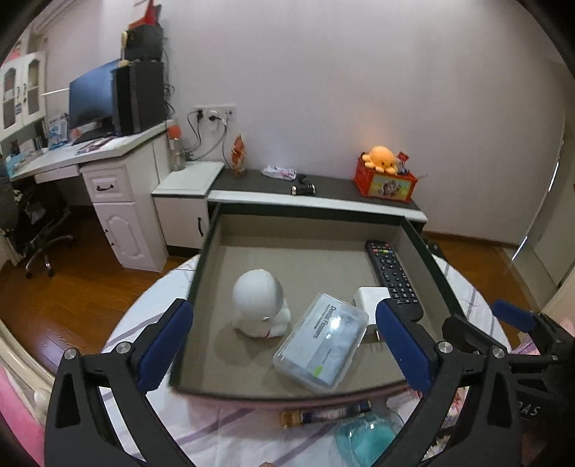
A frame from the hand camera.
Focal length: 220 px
Operator: What's the range from the camera to the spot at pixel (233, 278)?
A: 0.26 meters B: 0.54 meters C: 0.13 meters
Robot: A: 0.26 meters
Operator: How much distance separates the camera from the spot at pixel (350, 113)?
A: 1.84 meters B: 5.46 meters C: 3.17 meters D: 1.07 meters
Robot: D: 1.07 meters
Operator: Along the camera's viewing axis, how much farther is the spot at pixel (240, 155) than the spot at pixel (382, 284)?
A: 0.88 meters B: 0.55 meters
Robot: A: 0.88 meters
Operator: What is the distance between the camera and the spot at pixel (231, 283)?
A: 0.26 meters B: 0.13 meters
Robot: A: 0.26 meters
